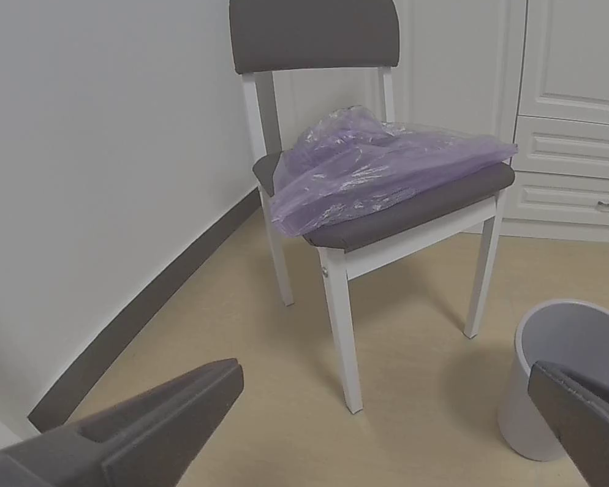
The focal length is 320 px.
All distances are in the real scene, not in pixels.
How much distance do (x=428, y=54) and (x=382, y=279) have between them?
2.237ft

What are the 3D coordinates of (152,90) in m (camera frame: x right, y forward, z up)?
(-0.448, 0.822, 0.413)

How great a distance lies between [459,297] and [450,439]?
1.332ft

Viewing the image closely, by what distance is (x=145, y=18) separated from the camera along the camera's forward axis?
0.73 metres

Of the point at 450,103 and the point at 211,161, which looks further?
the point at 211,161

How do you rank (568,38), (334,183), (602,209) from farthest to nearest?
(602,209), (568,38), (334,183)

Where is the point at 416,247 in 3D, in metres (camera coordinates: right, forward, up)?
(0.161, 0.440, -0.008)

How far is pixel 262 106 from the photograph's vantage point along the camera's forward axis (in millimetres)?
1128

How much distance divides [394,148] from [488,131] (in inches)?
25.10

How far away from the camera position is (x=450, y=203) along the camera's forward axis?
0.40m

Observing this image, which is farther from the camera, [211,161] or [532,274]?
[211,161]

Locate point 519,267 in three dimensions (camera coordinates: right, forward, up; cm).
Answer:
(66.5, 84.6, -8.9)

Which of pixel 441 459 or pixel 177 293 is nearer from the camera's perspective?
pixel 441 459

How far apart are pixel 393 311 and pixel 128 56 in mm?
969

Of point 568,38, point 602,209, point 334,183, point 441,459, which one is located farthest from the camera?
point 602,209

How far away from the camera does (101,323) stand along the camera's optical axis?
2.556 ft

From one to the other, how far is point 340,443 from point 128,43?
1.05 metres

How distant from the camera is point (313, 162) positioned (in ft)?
1.47

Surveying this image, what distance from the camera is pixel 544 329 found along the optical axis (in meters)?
0.45

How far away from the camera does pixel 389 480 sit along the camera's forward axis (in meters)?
0.48

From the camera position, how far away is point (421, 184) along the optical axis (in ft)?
1.24

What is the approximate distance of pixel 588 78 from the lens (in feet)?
1.94

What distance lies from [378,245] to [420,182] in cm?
10.0
